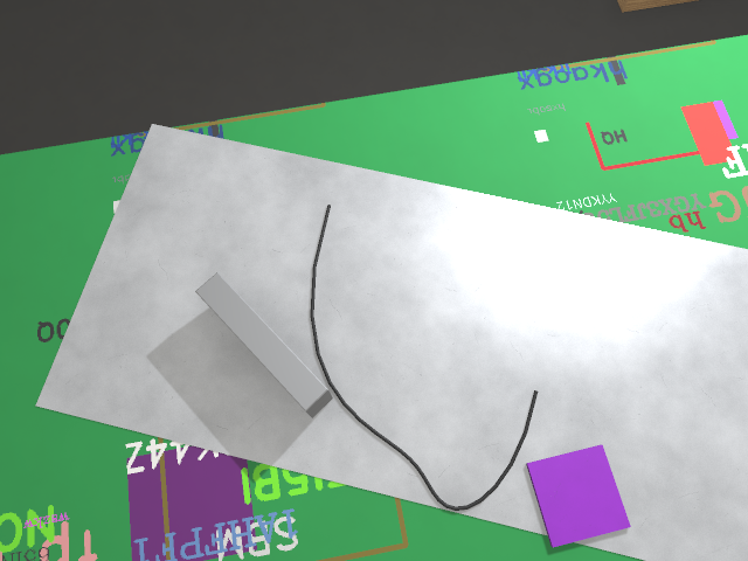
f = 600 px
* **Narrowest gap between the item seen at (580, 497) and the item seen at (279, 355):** 16.1 centimetres
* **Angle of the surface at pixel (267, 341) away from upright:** 90°
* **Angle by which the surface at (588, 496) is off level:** 0°
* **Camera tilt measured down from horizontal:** 71°
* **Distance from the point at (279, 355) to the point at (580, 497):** 25.4 centimetres
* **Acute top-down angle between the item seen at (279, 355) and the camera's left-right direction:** 46°
